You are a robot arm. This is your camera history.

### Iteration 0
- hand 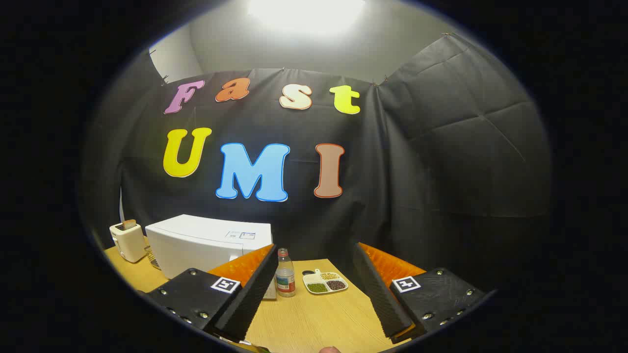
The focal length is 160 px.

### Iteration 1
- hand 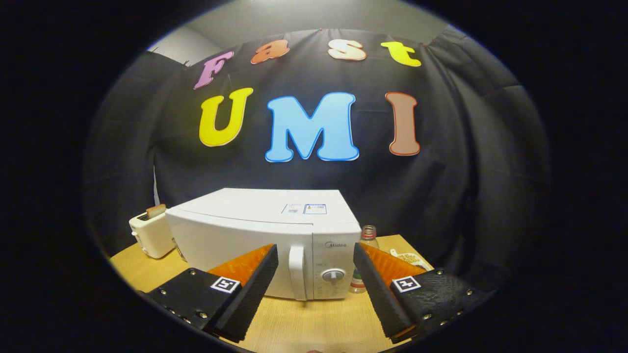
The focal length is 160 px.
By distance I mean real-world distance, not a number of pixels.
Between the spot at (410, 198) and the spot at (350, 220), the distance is 46.8 cm.
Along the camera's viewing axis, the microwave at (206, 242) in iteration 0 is 29.9 cm out.
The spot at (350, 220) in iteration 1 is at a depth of 23.5 cm.
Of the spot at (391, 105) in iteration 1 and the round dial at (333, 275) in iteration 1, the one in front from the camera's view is the round dial at (333, 275) in iteration 1.
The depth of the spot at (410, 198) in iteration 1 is 57.1 cm.
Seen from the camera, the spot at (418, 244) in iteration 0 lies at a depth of 56.6 cm.
